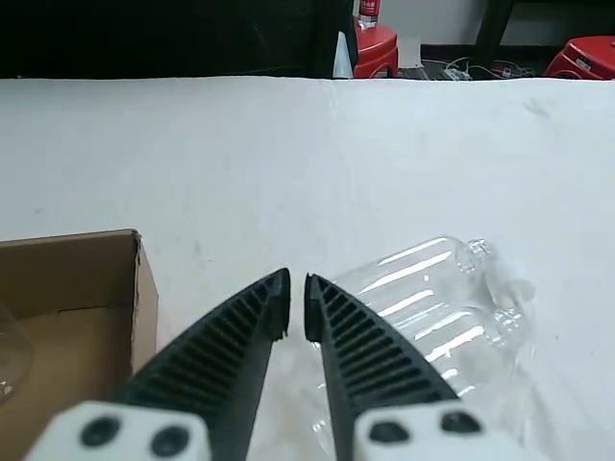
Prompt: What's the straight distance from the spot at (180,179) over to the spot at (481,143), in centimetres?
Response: ~25 centimetres

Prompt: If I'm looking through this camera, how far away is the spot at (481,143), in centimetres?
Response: ~37 centimetres

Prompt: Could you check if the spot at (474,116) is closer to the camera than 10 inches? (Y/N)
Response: N

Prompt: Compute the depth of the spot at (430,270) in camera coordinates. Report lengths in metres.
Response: ~0.27 metres

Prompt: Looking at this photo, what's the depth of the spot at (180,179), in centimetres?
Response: ~32 centimetres

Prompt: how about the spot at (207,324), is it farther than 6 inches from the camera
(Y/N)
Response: N

